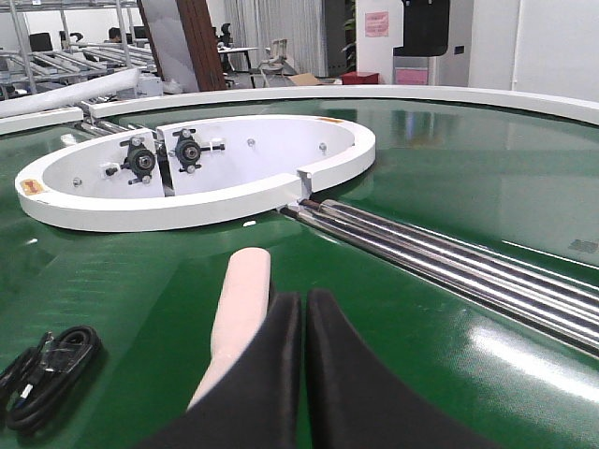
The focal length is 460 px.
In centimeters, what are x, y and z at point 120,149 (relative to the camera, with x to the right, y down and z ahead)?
(-39.0, -12.9, 100.6)

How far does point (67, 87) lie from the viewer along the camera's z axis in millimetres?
1825

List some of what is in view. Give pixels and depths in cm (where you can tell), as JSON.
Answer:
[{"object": "broom", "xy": [240, 309], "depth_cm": 33.8}, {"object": "white ring housing", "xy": [201, 201]}]

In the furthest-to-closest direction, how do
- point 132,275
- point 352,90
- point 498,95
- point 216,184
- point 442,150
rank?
point 352,90 → point 498,95 → point 216,184 → point 442,150 → point 132,275

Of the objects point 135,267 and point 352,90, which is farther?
point 352,90

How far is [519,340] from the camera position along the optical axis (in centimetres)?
37.0

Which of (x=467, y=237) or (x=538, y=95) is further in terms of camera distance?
(x=538, y=95)

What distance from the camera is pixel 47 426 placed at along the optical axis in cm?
32.3

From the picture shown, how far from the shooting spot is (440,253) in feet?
1.683

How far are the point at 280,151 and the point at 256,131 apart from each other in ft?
0.251

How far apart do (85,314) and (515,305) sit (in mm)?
398

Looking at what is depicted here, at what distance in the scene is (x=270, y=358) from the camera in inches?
3.29

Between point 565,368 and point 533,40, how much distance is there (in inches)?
130.00

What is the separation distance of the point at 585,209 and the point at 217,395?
647mm

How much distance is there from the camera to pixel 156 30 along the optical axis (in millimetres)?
2164

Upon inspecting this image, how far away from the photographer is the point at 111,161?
990mm

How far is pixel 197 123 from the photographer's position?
3.678ft

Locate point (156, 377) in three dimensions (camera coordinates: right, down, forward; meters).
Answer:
(-0.111, 0.131, 0.360)
